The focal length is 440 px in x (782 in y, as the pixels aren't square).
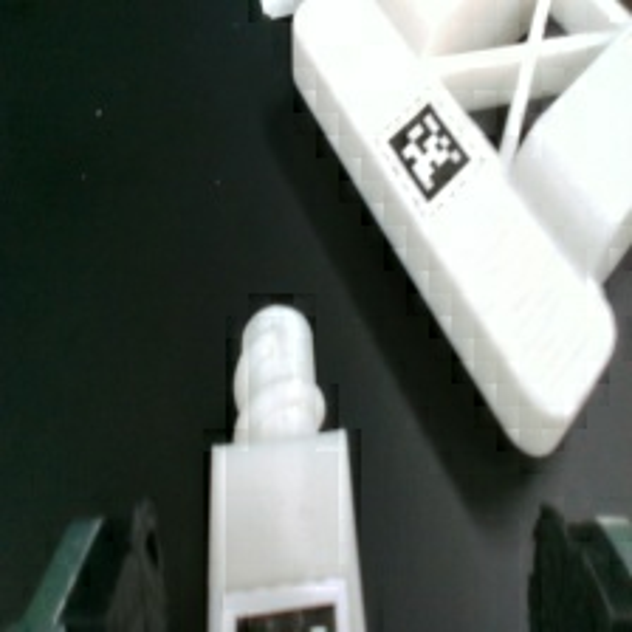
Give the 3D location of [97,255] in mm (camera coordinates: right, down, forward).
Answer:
(-77, -11, 155)

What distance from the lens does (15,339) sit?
143 millimetres

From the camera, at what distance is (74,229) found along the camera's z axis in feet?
0.521

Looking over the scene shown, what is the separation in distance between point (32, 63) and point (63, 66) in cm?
1.4

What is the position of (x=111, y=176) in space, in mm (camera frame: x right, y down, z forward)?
(-79, -29, 168)

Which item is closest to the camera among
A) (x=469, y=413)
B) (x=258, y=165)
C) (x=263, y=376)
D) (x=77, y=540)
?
(x=77, y=540)

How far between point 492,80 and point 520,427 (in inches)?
3.27

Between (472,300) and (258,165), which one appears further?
(258,165)

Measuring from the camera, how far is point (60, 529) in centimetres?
12.3

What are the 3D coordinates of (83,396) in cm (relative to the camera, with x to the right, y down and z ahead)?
(-7.2, 1.5, 13.7)

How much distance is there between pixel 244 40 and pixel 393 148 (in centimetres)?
8.5

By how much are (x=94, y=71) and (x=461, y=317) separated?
0.159m

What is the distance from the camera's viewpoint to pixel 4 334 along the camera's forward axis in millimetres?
143

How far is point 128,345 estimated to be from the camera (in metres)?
0.143

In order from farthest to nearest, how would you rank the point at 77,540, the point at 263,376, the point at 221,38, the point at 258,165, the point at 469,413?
the point at 221,38, the point at 258,165, the point at 469,413, the point at 263,376, the point at 77,540

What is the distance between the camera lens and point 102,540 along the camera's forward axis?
7.5 cm

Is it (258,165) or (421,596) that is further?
(258,165)

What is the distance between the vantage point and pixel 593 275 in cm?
13.3

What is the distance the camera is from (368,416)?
0.137 metres

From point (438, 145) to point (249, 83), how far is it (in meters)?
0.083

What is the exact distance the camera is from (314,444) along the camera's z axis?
101mm

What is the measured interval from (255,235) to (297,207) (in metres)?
0.017

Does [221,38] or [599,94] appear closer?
[599,94]
